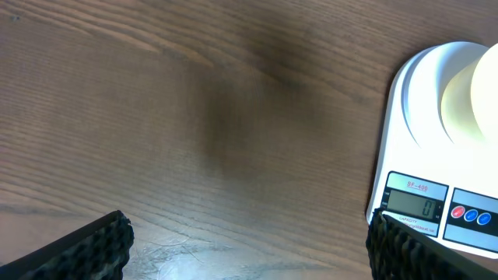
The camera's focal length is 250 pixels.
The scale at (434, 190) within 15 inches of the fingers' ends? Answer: yes
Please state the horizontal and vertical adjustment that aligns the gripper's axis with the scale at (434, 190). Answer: right: 7.5 inches and down: 3.5 inches
